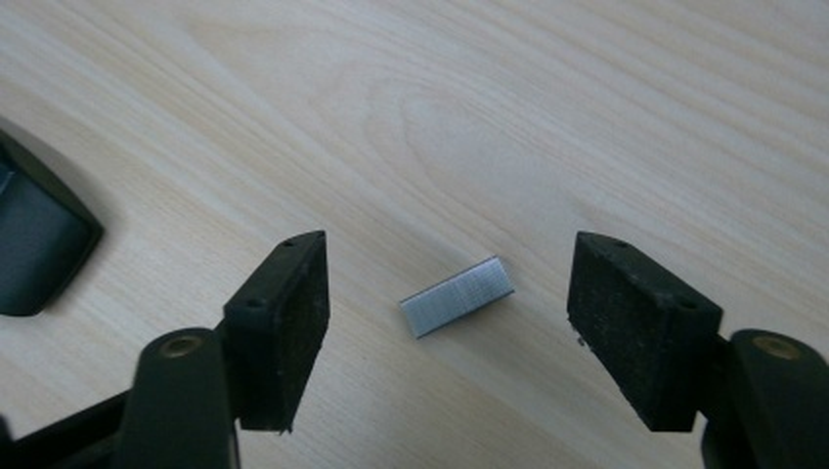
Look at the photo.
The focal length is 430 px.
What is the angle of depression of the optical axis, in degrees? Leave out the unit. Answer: 82
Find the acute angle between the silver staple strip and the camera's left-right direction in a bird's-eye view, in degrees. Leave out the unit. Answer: 26
